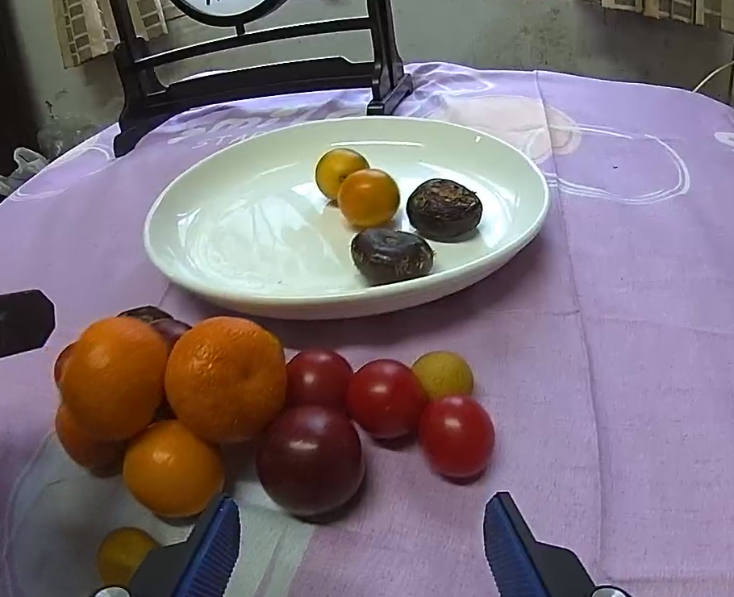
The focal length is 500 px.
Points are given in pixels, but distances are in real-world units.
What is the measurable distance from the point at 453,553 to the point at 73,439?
156 millimetres

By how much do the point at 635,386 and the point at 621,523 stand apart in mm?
69

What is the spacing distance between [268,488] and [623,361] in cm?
16.3

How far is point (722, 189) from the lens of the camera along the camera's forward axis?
0.32 m

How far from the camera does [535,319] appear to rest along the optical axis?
0.23 m

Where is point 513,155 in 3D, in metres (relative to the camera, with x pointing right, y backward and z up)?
(0.102, -0.333, 0.104)

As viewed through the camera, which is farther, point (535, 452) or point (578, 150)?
point (578, 150)

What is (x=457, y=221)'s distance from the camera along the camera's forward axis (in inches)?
11.08

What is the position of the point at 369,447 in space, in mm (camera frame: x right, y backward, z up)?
(1, -188, -58)

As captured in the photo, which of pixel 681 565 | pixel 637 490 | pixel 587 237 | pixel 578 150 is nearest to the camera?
pixel 681 565

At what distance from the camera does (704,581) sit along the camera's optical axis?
4.70 inches

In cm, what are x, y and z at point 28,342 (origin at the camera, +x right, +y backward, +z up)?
(-10.4, -12.7, -1.0)

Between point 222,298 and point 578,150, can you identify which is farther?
point 578,150

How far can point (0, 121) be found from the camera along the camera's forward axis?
1.23 metres

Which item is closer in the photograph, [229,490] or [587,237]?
[229,490]

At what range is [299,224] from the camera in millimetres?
325

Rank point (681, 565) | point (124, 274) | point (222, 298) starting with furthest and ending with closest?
point (124, 274) > point (222, 298) > point (681, 565)

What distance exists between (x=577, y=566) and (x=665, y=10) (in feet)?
3.28

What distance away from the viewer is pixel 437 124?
38.7 cm

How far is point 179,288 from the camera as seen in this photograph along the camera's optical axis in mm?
290

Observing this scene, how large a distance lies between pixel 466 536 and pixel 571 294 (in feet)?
0.48

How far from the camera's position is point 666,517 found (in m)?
0.14

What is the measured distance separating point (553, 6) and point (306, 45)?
1.920 feet
